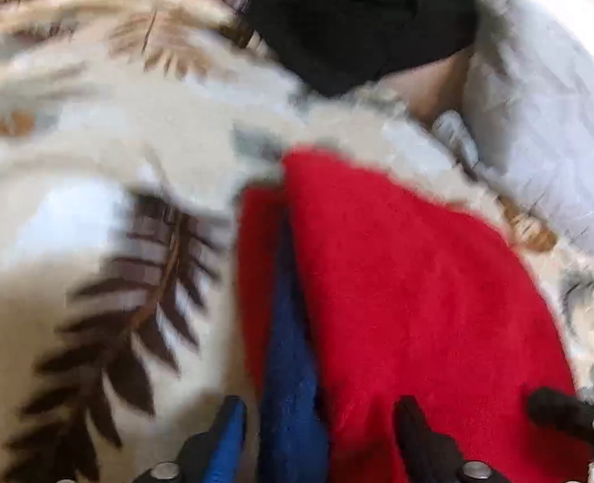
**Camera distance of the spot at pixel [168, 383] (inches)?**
4.5 inches

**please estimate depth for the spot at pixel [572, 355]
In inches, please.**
10.8 inches

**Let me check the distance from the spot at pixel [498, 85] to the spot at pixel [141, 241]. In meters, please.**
0.443 meters

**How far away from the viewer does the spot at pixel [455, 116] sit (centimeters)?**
40.4 centimeters

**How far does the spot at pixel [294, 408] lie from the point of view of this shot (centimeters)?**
10.4 centimeters

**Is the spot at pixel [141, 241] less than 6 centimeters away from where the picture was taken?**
No

